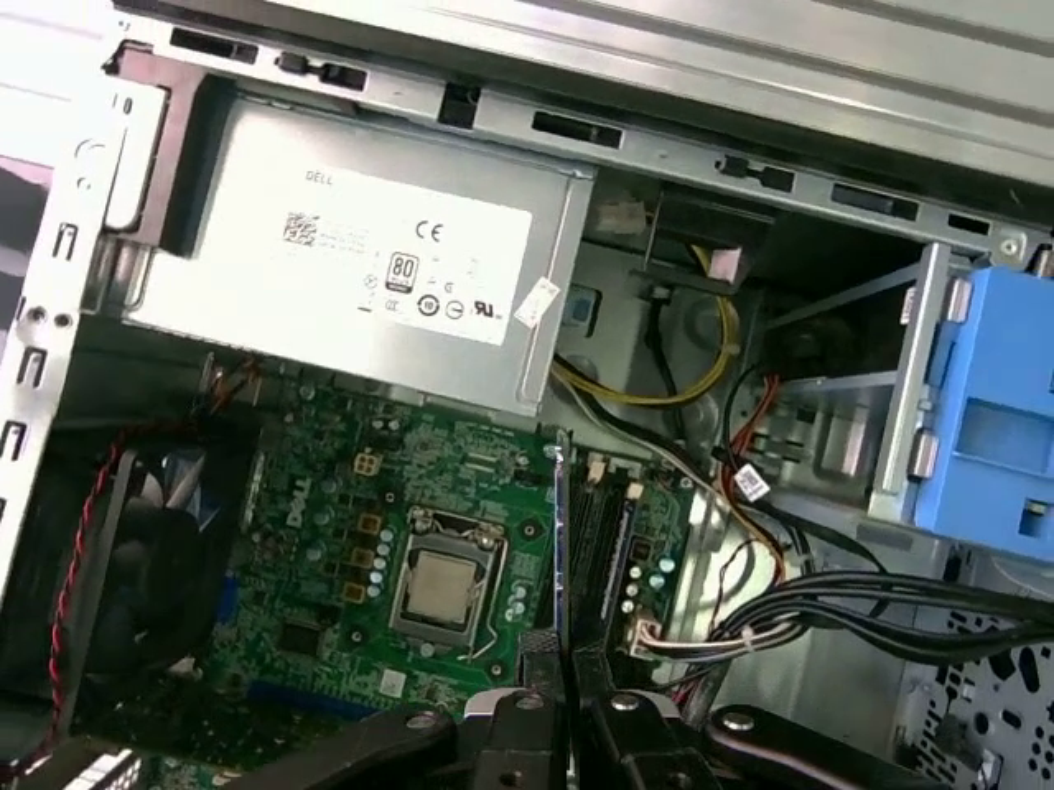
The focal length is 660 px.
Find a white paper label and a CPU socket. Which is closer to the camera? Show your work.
White paper label: at (422, 259), depth ≈ 20.2 cm
CPU socket: at (445, 576), depth ≈ 33.4 cm
Compare the depths: 20.2 < 33.4
Closer to the camera: white paper label
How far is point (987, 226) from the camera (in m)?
0.195
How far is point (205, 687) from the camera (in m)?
0.327
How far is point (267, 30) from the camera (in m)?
0.194
